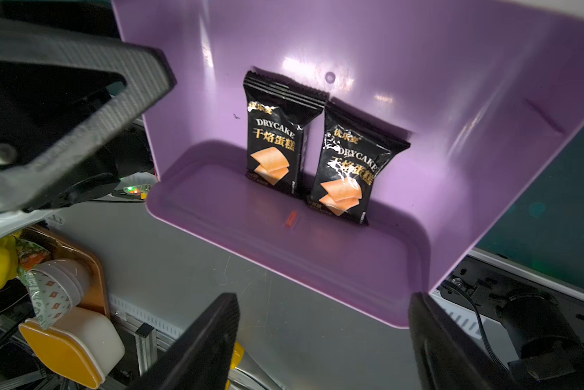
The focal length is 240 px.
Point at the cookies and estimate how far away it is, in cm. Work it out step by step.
Location: (350, 173)
Endpoints: (326, 212), (369, 120)
Span in pixels = √((369 - 326)² + (212 - 120)²) = 102 px
Actual span ≈ 8.6 cm
Distance = focal length × actual span / span in pixels = 240 × 8.6 / 102 = 20.2 cm
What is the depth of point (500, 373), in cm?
6.0
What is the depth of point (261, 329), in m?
0.48
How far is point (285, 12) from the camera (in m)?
0.16
